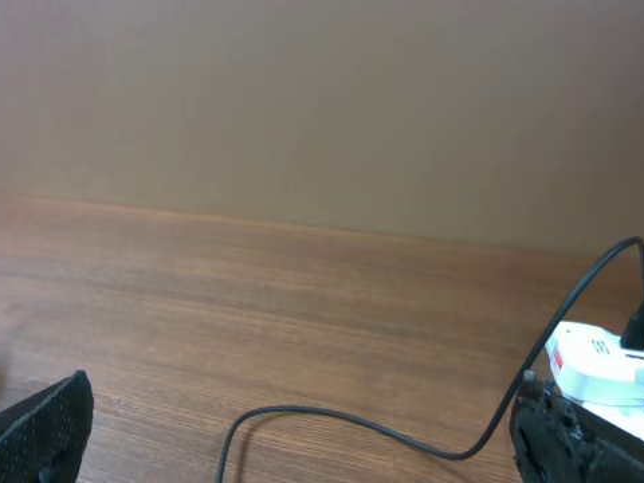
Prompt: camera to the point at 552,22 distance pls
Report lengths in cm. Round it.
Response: 49 cm

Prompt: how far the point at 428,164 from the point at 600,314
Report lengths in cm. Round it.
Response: 26 cm

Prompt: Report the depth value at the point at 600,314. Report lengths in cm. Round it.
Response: 46 cm

